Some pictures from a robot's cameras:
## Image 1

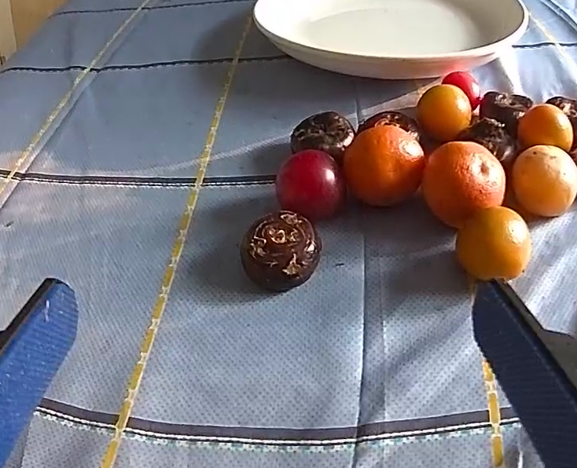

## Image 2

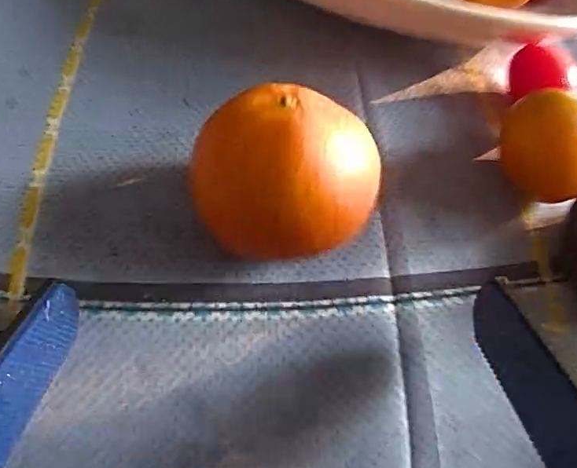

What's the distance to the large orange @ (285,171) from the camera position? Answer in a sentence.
From the viewpoint of this photo, the large orange @ (285,171) is 10.2 cm away.
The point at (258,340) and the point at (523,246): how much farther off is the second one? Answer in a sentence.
Measured from the camera, the point at (523,246) sits behind the point at (258,340) by 2.2 cm.
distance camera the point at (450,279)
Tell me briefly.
The depth of the point at (450,279) is 13.5 cm.
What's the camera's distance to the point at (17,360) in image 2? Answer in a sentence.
The camera is separated from the point at (17,360) in image 2 by 8.3 cm.
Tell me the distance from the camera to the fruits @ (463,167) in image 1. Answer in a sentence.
The estimated depth of the fruits @ (463,167) in image 1 from the camera is 23.4 cm.
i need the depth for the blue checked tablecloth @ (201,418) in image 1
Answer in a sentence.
Looking through the camera, the blue checked tablecloth @ (201,418) in image 1 is about 19.6 cm away.
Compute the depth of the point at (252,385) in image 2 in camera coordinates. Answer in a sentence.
The point at (252,385) in image 2 appears at a camera distance of 11.5 cm.
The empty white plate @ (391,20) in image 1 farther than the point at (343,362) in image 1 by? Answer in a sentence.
Compared with the point at (343,362) in image 1, the empty white plate @ (391,20) in image 1 is farther from the lens by 22.3 cm.
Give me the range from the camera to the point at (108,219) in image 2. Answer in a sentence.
The distance between the lens and the point at (108,219) in image 2 is 13.1 cm.
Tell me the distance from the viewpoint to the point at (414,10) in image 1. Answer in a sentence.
Measured from the camera, the point at (414,10) in image 1 is 44.6 cm away.
